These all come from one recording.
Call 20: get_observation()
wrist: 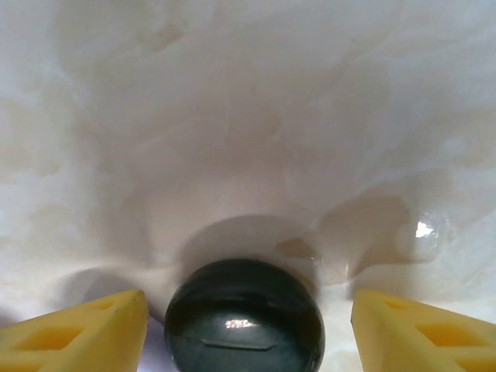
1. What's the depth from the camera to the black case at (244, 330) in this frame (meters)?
around 0.084 meters
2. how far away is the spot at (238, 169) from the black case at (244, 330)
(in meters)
around 0.045 meters
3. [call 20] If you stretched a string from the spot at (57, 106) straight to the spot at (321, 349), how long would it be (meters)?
around 0.105 meters
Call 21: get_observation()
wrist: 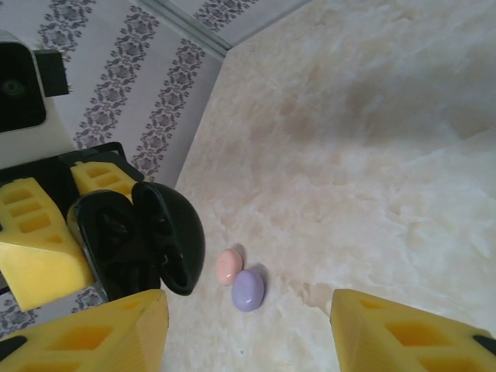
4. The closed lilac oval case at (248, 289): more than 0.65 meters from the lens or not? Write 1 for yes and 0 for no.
0
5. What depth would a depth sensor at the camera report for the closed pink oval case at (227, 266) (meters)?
around 0.405 meters
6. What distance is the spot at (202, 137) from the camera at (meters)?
around 0.705 meters
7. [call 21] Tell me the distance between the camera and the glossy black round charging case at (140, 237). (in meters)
around 0.117 meters
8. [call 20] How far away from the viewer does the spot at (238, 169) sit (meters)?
around 0.088 meters
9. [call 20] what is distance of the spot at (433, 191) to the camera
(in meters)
around 0.083 meters
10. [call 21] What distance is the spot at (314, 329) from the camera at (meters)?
around 0.285 meters
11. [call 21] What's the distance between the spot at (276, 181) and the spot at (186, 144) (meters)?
around 0.463 meters
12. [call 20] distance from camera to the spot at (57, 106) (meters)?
around 0.089 meters
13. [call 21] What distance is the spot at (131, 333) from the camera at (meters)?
around 0.069 meters
